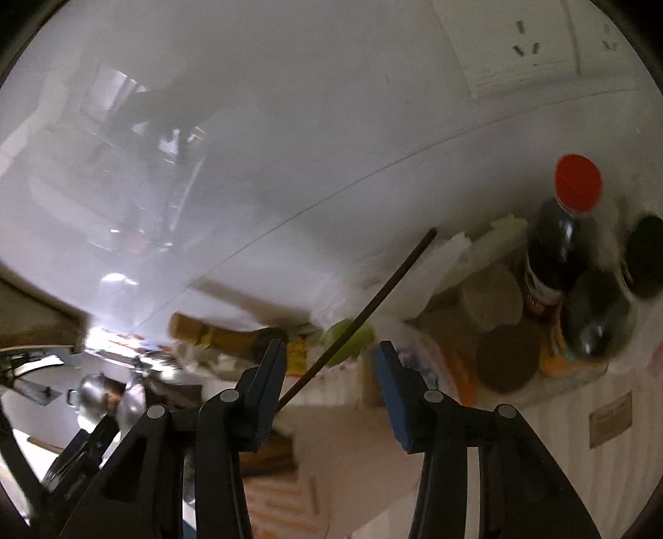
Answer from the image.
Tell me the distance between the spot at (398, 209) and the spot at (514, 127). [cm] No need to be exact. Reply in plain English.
It's about 10 centimetres.

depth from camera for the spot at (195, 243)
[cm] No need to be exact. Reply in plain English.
About 18 centimetres.

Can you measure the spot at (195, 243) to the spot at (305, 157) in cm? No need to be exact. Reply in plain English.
It's about 11 centimetres.

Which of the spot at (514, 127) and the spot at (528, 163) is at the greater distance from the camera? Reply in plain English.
The more distant is the spot at (528, 163).

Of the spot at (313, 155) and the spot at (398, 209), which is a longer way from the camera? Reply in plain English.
The spot at (398, 209) sits farther back.

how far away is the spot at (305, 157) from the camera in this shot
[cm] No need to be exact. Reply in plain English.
About 12 centimetres.

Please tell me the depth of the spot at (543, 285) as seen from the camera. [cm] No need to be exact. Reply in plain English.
15 centimetres or so.

